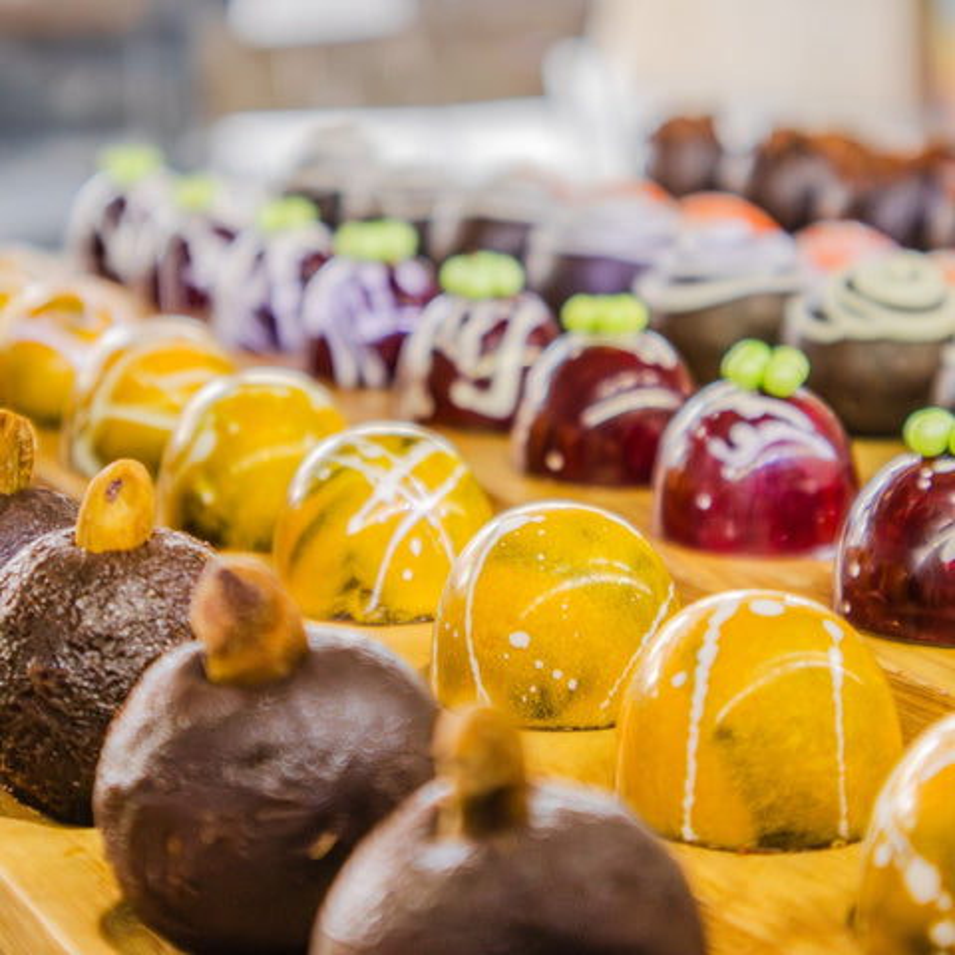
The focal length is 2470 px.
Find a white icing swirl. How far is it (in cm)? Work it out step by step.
Location: (721, 267)
Opposite edges: (637, 283), (796, 253)
Apparent span = sqrt((796 - 637)^2 + (283 - 253)^2) = 162 px
Physical span ≈ 2.8 cm
Depth = focal length * physical span / apparent span = 2470 * 2.8 / 162 = 42.7 cm
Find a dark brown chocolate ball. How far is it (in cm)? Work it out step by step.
Location: (808, 176)
Opposite edges: (745, 186), (872, 170)
Apparent span = sqrt((872 - 745)^2 + (186 - 170)^2) = 128 px
Physical span ≈ 3.1 cm
Depth = focal length * physical span / apparent span = 2470 * 3.1 / 128 = 59.8 cm
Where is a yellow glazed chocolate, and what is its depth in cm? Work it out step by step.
Location: (757, 727)
Opposite edges: (619, 739), (896, 715)
Apparent span = sqrt((896 - 619)^2 + (739 - 715)^2) = 278 px
Physical span ≈ 2.9 cm
Depth = focal length * physical span / apparent span = 2470 * 2.9 / 278 = 25.8 cm
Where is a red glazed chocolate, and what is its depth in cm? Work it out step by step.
Location: (755, 474)
Opposite edges: (655, 472), (854, 474)
Apparent span = sqrt((854 - 655)^2 + (474 - 472)^2) = 199 px
Physical span ≈ 2.7 cm
Depth = focal length * physical span / apparent span = 2470 * 2.7 / 199 = 33.5 cm
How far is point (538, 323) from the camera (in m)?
0.394
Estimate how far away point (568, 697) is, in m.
0.288
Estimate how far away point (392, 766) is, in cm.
23.7
